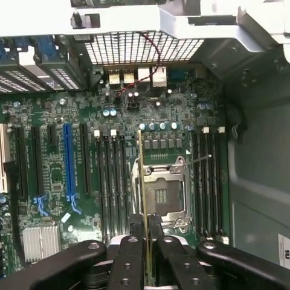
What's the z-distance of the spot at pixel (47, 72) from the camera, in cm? 22.1
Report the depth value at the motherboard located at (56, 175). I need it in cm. 30.3
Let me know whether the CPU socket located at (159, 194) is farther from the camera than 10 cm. yes
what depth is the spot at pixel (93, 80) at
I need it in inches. 12.0
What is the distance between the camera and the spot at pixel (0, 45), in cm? 18.1
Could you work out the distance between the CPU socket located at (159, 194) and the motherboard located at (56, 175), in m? 0.136
